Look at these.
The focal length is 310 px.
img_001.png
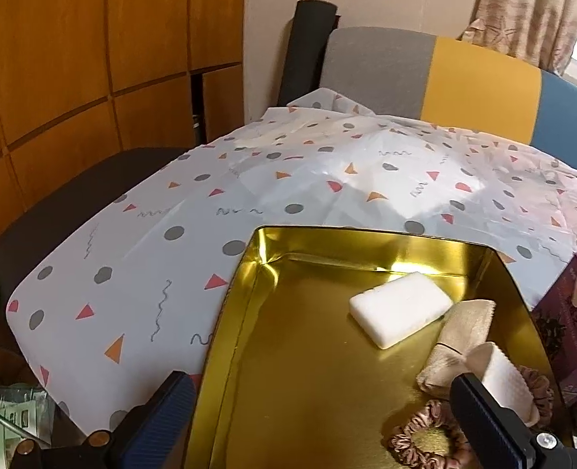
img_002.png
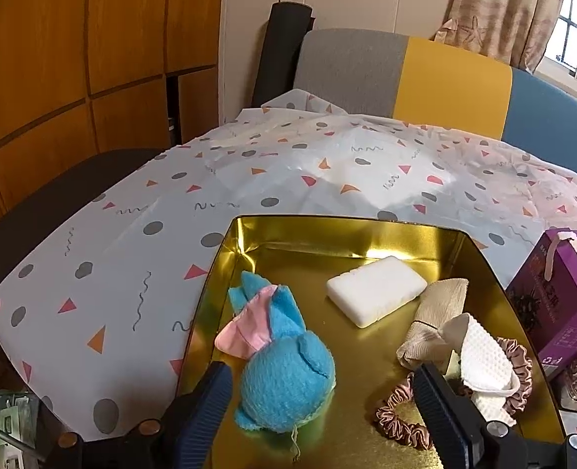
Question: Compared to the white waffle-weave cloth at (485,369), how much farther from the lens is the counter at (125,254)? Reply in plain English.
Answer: by 20.1 cm

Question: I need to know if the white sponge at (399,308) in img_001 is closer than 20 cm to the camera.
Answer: no

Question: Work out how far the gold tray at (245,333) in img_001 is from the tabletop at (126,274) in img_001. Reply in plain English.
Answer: I get 19.2 cm.

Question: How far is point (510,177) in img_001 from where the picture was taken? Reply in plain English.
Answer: Around 65.0 cm.

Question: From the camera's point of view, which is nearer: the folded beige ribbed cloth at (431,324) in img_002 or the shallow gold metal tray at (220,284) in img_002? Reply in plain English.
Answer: The folded beige ribbed cloth is closer.

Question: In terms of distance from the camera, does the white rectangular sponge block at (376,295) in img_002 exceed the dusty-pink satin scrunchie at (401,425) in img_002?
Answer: yes

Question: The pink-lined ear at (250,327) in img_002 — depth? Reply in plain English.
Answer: About 22.0 cm from the camera.

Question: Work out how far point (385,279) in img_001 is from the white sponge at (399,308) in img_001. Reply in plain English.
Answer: Approximately 6.7 cm.

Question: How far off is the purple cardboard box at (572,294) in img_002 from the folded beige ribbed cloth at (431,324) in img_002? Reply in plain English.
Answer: Straight line: 13.6 cm.

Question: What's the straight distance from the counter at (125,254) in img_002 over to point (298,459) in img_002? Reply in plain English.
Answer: Around 32.7 cm.

